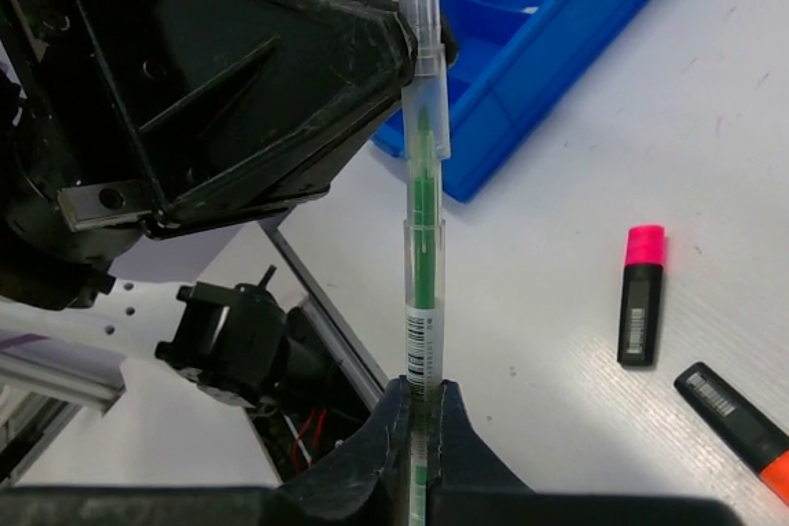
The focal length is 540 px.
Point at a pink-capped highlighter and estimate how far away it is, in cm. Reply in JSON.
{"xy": [646, 241], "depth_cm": 38.7}
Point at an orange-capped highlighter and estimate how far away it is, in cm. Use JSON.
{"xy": [769, 452], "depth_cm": 29.6}
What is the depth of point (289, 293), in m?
0.592
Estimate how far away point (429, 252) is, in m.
0.126
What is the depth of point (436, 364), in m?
0.136
